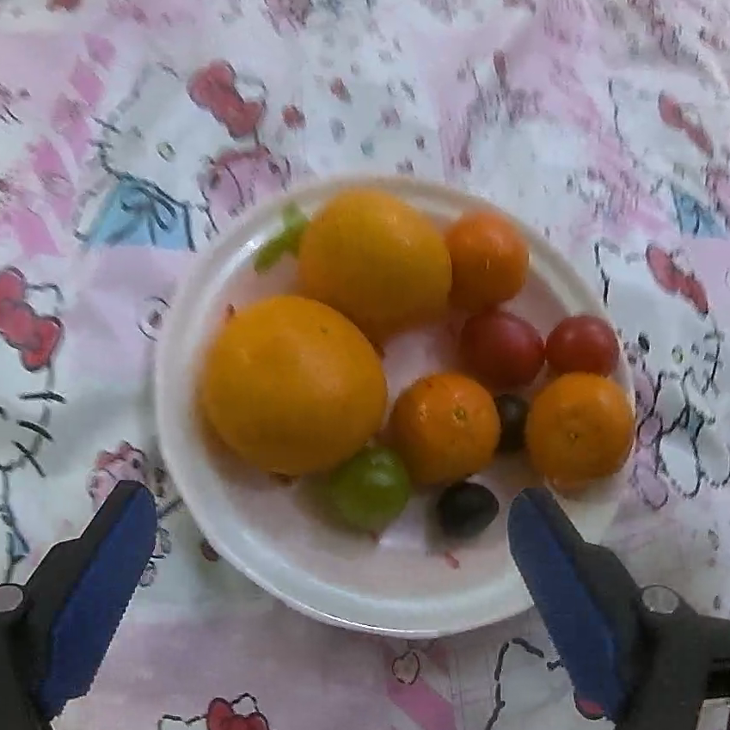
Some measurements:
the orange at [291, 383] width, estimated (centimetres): 6.2
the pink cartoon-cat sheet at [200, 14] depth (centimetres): 29.7
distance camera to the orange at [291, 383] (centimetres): 16.6
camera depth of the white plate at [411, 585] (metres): 0.177
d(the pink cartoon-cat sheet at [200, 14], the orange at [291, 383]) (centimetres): 28.0
